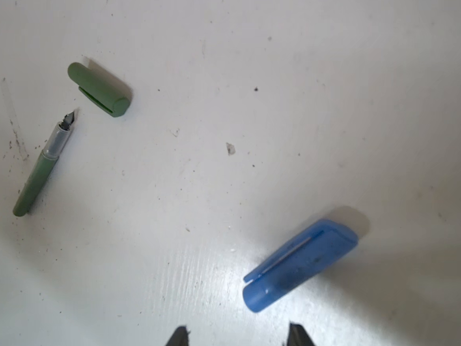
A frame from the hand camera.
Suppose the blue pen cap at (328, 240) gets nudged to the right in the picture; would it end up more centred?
no
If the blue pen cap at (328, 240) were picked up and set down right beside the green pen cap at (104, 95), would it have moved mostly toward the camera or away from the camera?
away from the camera
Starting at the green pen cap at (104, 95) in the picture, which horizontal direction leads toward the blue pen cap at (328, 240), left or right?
right
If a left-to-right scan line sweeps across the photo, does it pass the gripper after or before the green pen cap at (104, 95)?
after
